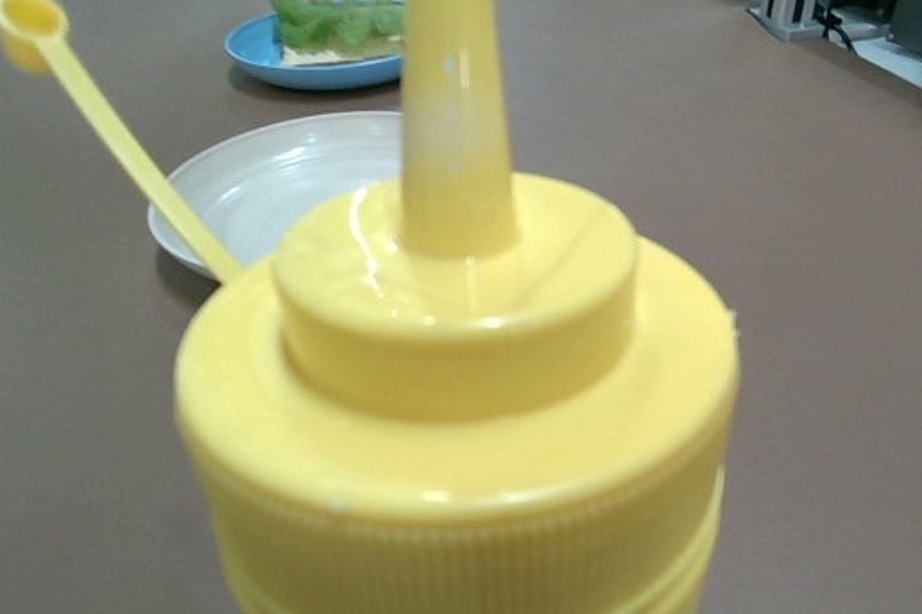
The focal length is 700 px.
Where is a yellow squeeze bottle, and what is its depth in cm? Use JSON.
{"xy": [453, 409], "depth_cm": 7.1}
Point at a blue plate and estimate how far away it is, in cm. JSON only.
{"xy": [255, 49], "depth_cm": 61.2}
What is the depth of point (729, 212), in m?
0.42
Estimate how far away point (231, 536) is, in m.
0.07
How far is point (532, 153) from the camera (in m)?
0.48
